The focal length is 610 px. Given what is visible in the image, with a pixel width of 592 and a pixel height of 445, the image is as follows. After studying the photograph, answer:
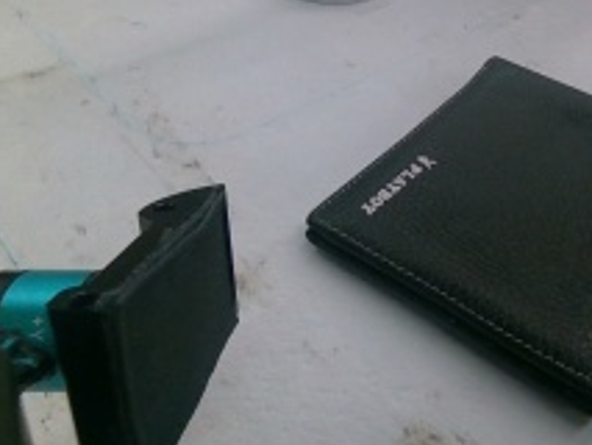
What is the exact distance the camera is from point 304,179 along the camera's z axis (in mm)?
211

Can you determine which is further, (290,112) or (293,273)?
(290,112)

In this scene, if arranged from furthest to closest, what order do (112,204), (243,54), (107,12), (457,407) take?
1. (107,12)
2. (243,54)
3. (112,204)
4. (457,407)

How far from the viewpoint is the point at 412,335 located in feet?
0.55

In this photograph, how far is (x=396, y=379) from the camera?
15.8 centimetres

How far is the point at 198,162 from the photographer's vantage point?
0.22 m

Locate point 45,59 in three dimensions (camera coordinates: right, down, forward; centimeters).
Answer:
(-9.9, -6.6, 26.4)

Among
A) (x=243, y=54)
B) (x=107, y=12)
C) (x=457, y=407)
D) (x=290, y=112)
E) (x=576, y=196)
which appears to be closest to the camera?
(x=457, y=407)

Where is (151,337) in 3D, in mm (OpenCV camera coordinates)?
(-17, 14, 80)

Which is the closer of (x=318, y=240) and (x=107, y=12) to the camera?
(x=318, y=240)

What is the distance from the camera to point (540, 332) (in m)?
0.15

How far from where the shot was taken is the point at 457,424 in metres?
0.15

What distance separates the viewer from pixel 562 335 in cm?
14.7

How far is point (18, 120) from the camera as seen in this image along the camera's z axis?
23.7cm

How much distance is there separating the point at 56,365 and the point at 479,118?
16.7cm

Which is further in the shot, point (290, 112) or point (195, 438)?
point (290, 112)

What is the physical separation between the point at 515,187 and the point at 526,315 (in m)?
0.05

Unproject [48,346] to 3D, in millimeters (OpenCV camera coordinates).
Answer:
(-30, 16, 83)

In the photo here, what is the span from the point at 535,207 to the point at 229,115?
0.12 meters

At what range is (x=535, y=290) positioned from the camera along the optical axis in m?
0.16

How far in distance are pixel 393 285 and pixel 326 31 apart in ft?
0.47

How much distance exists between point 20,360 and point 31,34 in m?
0.23

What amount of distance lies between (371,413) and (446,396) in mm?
20
